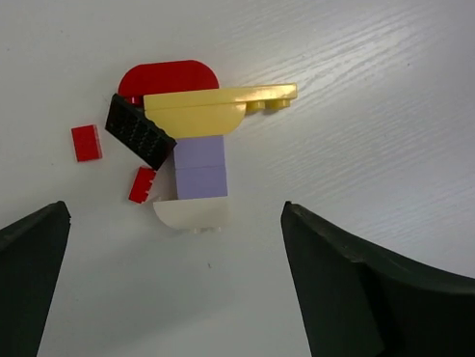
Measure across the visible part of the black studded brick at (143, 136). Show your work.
True span ≈ 4.8 cm
Edges: (110, 108), (167, 157)
Span in pixels = √((167 − 110)² + (157 − 108)²) = 75 px
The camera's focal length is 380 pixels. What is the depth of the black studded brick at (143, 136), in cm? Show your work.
Depth = focal length × true span ÷ span in pixels = 380 × 4.8 ÷ 75 = 24.3 cm
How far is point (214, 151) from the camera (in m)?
0.237
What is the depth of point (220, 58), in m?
0.262
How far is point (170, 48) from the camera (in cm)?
26.3
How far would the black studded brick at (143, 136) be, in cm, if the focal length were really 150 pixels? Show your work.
Depth = focal length × true span ÷ span in pixels = 150 × 4.8 ÷ 75 = 9.6 cm
